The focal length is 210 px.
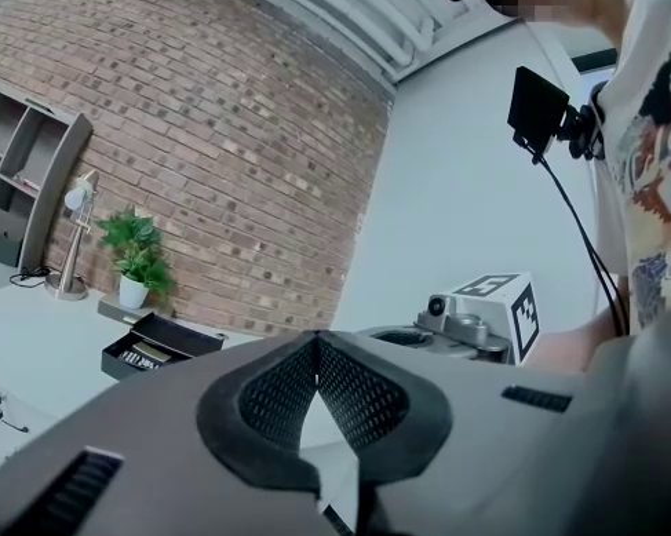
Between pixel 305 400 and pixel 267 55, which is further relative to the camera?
pixel 267 55

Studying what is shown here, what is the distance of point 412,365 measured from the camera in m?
0.07

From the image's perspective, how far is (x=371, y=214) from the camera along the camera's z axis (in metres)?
1.17

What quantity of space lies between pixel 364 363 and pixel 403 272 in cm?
90.6

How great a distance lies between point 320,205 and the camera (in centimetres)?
102.3

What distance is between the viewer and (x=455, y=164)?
0.83 m

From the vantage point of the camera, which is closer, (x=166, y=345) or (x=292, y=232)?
(x=166, y=345)

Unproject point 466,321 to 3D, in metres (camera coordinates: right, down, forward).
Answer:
(0.107, 0.047, 0.161)

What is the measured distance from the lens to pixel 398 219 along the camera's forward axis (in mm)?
1017

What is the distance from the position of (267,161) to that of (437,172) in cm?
81.0

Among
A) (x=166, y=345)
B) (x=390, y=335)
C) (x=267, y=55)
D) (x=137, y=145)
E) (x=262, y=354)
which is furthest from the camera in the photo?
(x=267, y=55)

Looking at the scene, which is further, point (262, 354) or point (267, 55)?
point (267, 55)

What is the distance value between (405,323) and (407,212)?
51.8 cm

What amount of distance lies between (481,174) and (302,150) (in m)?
0.83

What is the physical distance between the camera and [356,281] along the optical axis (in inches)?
44.40

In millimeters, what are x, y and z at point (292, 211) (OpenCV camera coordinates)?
(-201, -265, 941)

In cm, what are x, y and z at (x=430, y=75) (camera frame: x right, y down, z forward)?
(70.6, -129.5, 101.7)

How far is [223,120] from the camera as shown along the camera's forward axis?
0.68 metres

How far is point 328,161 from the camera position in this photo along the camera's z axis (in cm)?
101.1

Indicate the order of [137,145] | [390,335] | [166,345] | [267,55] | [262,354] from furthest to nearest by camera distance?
[267,55]
[137,145]
[166,345]
[390,335]
[262,354]

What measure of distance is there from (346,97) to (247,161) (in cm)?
78.4

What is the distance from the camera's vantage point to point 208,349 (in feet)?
1.69

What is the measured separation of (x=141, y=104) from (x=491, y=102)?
62.42 inches
